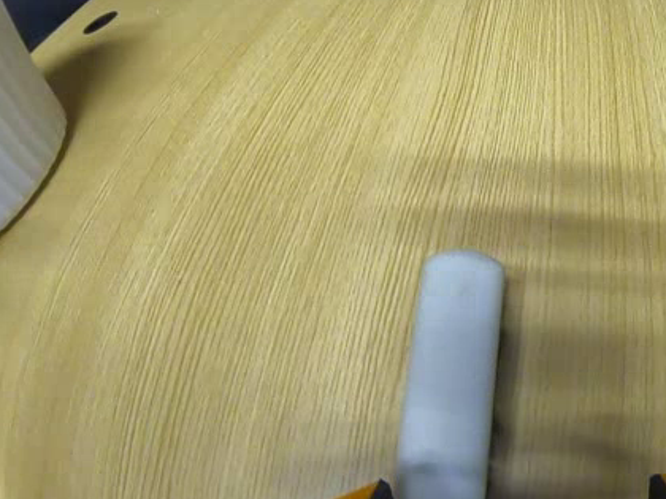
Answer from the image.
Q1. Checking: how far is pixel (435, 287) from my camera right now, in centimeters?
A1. Around 20.1 cm.

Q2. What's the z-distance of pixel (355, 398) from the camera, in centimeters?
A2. Roughly 22.6 cm.

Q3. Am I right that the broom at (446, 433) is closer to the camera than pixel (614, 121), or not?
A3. yes

